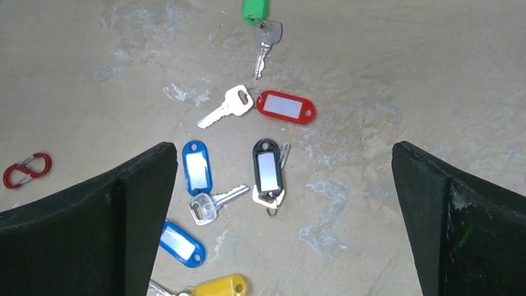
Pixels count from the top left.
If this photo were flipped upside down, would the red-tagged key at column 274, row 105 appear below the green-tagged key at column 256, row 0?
No
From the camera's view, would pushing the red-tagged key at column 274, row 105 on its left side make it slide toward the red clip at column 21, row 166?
No
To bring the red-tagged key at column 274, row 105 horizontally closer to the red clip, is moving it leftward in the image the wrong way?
No
